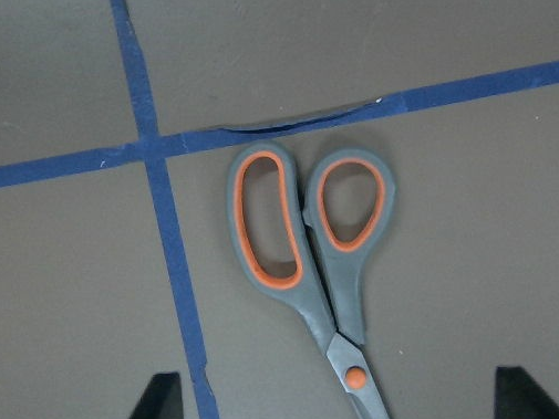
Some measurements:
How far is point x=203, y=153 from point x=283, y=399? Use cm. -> Straight line: 12.7cm.
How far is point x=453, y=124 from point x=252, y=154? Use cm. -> Straight line: 9.3cm.
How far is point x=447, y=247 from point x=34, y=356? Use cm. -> Straight line: 20.8cm.
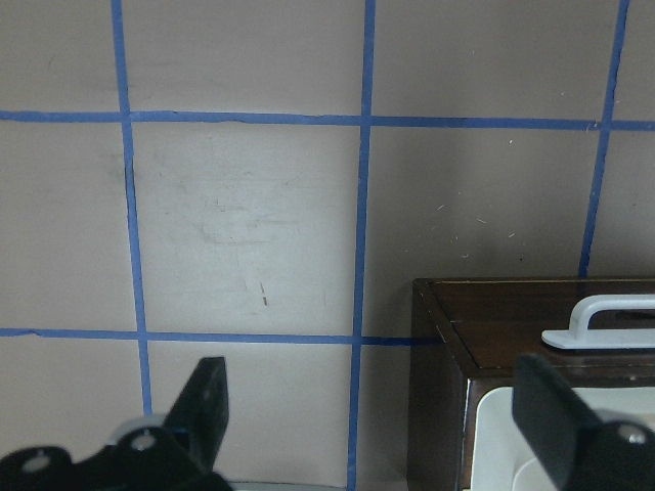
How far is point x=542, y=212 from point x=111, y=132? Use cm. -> Straight line: 44.8cm.
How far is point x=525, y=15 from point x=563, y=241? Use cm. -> Straight line: 22.8cm.
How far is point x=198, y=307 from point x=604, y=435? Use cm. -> Straight line: 47.4cm.
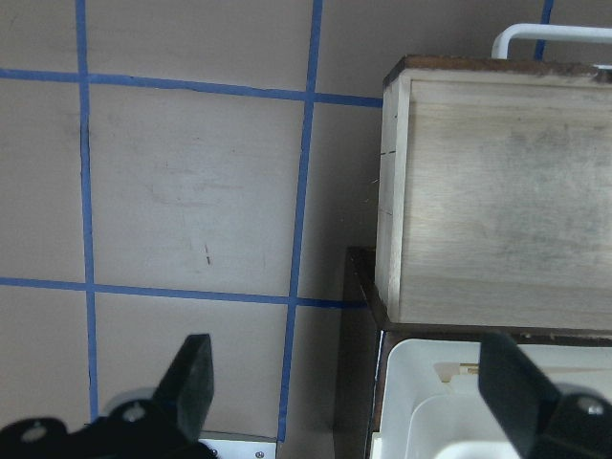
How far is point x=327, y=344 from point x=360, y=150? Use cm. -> Straight line: 23.9cm.
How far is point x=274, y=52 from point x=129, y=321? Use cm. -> Straight line: 35.5cm.
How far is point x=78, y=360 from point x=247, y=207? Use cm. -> Straight line: 28.7cm.
